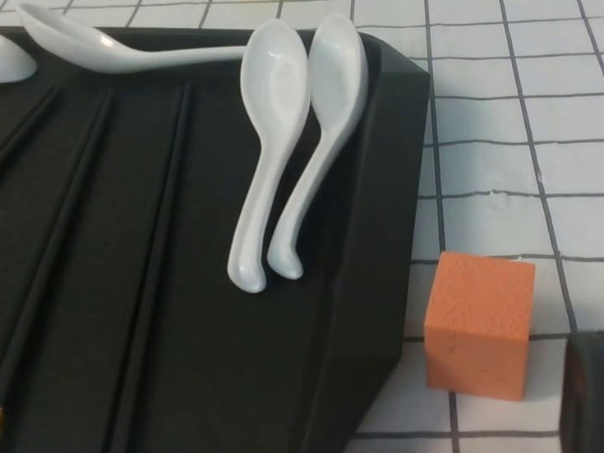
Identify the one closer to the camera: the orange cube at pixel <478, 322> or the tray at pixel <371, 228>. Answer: The orange cube is in front.
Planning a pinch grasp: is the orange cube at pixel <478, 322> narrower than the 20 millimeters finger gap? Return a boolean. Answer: false
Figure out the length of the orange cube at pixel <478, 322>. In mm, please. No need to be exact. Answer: Approximately 50 millimeters.
